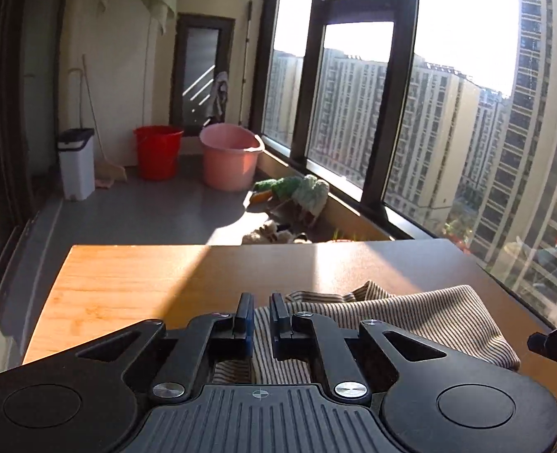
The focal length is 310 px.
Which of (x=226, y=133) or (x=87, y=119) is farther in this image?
(x=226, y=133)

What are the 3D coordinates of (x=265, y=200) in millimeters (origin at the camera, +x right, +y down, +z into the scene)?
(-75, -151, 1775)

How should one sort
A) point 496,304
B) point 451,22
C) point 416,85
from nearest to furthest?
1. point 496,304
2. point 451,22
3. point 416,85

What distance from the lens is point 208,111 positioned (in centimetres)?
219.2

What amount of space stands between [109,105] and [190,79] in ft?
2.06

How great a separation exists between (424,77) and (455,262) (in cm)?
99.1

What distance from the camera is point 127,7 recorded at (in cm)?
148.8

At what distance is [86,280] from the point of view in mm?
282

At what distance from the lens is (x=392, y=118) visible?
1225 mm

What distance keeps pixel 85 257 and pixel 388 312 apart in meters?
0.33

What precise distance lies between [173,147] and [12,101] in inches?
44.15

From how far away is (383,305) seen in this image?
0.850 feet

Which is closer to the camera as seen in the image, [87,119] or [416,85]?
[416,85]

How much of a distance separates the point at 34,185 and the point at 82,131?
43.7cm

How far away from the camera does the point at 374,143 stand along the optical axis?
1.31 m

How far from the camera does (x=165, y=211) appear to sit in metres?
1.60

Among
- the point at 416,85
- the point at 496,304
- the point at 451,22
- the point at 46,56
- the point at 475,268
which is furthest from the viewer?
the point at 46,56

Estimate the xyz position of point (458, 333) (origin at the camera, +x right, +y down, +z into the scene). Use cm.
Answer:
(18.0, 10.4, 25.5)

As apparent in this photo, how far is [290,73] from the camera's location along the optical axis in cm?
193.0

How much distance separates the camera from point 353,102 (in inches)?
58.39

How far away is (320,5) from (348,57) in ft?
1.30

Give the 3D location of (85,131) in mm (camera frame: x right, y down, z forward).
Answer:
(-1111, -553, 1480)

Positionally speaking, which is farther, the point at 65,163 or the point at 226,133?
the point at 226,133
